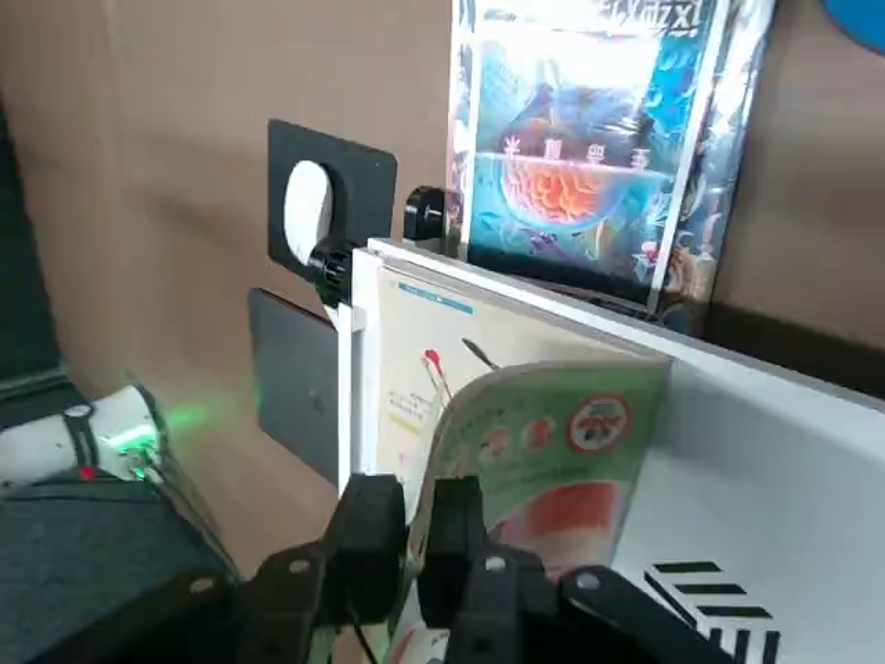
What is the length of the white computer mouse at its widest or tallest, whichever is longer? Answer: Somewhere around 10.5 centimeters.
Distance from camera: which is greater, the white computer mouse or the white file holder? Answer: the white computer mouse
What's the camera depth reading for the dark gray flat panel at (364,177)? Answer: Roughly 50.3 centimeters.
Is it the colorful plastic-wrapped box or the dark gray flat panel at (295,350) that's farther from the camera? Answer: The dark gray flat panel is the farther one.
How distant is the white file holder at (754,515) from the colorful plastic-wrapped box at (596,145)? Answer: That's roughly 22.2 centimeters.
